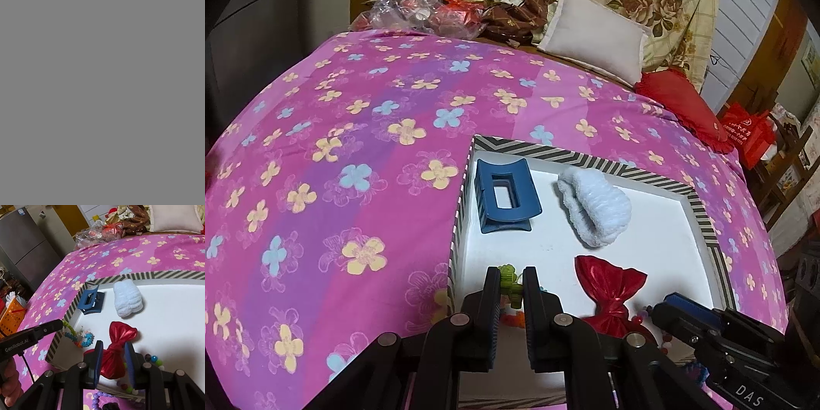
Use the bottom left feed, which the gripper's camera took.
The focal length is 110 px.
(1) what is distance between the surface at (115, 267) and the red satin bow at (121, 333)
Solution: It's about 26.5 centimetres.
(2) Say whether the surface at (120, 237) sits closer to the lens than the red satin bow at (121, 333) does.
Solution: No
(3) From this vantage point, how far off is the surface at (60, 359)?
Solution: 20.6 centimetres from the camera.
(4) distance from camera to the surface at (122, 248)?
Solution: 46.1 centimetres, roughly.
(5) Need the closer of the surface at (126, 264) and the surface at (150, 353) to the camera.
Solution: The surface at (150, 353) is nearer the lens.
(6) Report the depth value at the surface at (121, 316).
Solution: 19.6 centimetres, roughly.
